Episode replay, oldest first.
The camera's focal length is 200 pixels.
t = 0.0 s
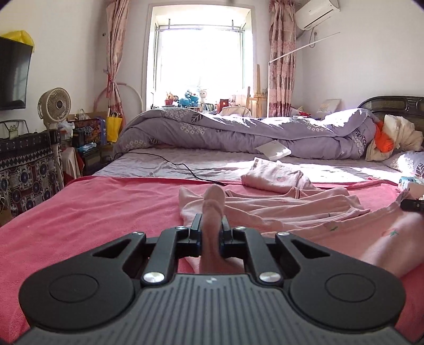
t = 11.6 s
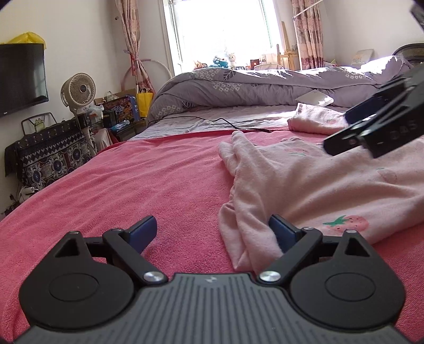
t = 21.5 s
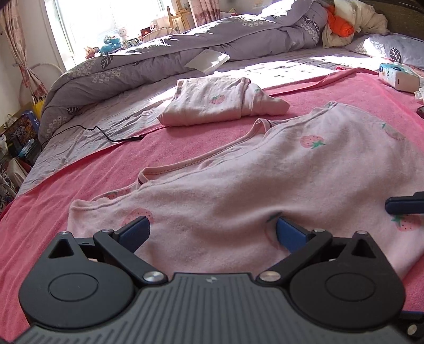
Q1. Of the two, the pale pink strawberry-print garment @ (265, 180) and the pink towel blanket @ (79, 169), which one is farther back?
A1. The pink towel blanket

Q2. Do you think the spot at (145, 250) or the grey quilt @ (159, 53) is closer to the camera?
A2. The spot at (145, 250)

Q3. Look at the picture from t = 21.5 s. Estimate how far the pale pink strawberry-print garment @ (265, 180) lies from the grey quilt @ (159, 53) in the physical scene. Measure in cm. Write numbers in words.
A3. Eighty-three centimetres

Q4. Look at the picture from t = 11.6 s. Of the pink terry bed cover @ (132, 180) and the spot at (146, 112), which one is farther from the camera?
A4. The spot at (146, 112)

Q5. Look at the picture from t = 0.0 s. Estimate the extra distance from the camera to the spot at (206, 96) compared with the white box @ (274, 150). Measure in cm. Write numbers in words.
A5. Two hundred twelve centimetres

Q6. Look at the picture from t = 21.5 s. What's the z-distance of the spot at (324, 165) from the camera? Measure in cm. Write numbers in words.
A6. Seventeen centimetres

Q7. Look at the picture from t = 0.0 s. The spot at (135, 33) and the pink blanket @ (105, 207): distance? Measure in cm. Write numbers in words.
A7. Two hundred seventy-seven centimetres

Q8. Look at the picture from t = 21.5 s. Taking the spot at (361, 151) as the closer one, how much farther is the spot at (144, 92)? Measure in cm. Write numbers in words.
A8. Fifty-two centimetres

